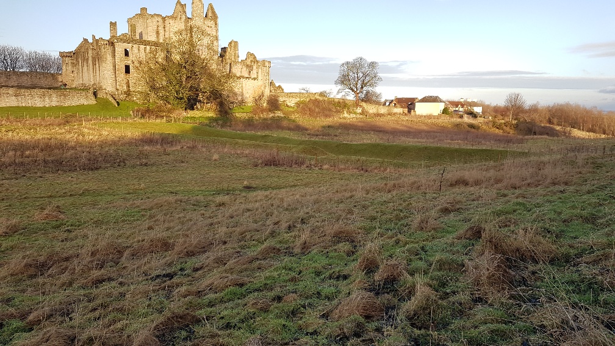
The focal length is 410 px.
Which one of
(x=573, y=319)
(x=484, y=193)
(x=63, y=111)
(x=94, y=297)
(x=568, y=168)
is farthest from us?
(x=63, y=111)

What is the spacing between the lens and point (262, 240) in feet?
30.9

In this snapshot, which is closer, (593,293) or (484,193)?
(593,293)

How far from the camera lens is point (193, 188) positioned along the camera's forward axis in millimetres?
18766

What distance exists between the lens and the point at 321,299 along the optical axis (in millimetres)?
5750

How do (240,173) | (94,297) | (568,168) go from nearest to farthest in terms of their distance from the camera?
1. (94,297)
2. (568,168)
3. (240,173)

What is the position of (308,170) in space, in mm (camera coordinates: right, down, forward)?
(56, -148, 25109)

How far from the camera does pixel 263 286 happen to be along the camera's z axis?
6434 millimetres

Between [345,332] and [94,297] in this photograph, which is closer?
[345,332]

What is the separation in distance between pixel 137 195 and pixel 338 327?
14.0 m

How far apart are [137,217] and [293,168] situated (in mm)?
13844

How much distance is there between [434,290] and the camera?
5.36 metres

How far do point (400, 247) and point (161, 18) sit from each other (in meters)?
62.3

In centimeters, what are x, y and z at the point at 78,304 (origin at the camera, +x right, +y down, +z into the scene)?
(-355, 203, 639)

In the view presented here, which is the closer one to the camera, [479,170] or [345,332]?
[345,332]

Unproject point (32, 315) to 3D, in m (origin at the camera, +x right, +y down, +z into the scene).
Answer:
(-3.97, 2.06, 5.94)

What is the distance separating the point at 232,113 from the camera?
57156 millimetres

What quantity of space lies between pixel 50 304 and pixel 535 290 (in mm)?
6888

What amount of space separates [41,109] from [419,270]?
51616 mm

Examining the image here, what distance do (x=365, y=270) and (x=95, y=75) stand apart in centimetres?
5940

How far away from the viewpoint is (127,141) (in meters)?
31.1

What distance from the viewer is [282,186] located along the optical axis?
2002 centimetres

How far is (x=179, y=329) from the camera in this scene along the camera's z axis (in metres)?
5.35
